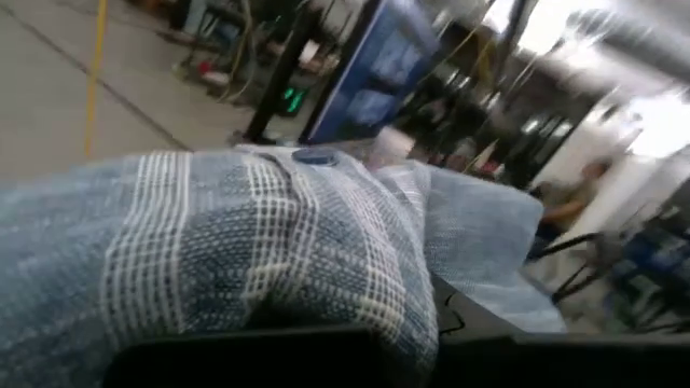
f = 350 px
range pixel (395,241) to pixel (222,37) (mm): 4539
depth gap pixel (99,140) vs pixel (408,31) (mm): 1582
d(pixel (506,108), pixel (387,22)) (mm): 3447
pixel (396,58) camera distance (mm): 1030
pixel (408,31) to pixel (396,58) straight line (mm): 79
pixel (387,22) depth value (mm): 858
pixel (222,37) vs pixel (395,241) farther: pixel (222,37)
